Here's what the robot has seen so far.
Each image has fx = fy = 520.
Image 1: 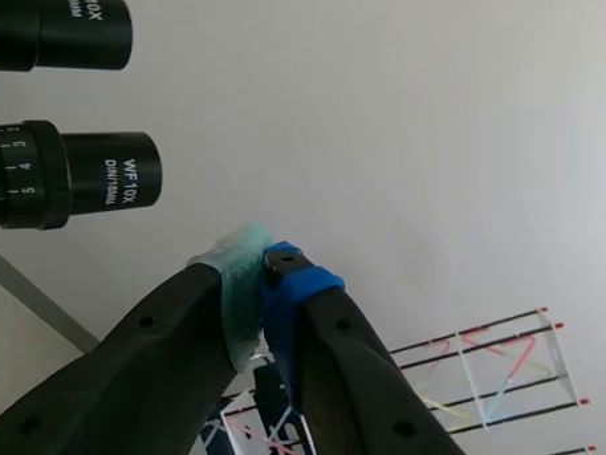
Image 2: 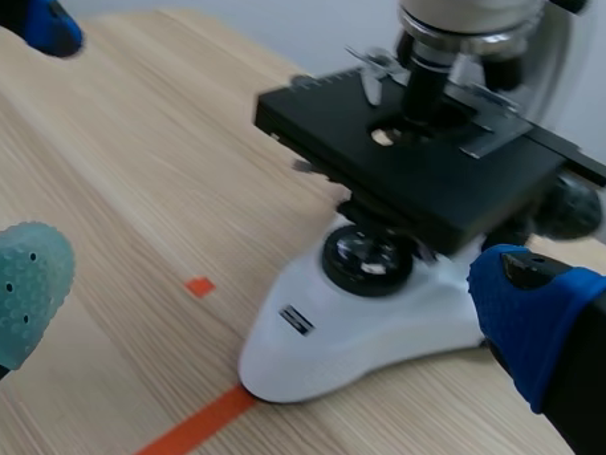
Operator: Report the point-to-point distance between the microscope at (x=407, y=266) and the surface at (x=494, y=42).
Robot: 16.2 cm.
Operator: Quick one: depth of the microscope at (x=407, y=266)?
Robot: 35.4 cm.
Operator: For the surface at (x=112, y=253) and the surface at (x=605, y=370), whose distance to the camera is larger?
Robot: The surface at (x=112, y=253).
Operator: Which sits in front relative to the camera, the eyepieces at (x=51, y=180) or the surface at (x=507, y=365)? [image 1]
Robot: The eyepieces at (x=51, y=180).
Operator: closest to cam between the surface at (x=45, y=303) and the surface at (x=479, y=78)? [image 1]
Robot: The surface at (x=479, y=78).
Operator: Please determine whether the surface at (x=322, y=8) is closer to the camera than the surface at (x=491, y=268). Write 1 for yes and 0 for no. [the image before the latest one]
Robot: 1
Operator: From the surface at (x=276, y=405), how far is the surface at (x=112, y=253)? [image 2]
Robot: 19.4 cm.
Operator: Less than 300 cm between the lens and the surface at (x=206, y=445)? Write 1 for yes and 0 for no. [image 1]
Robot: 1
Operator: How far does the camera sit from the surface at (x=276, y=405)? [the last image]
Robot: 35.5 cm.
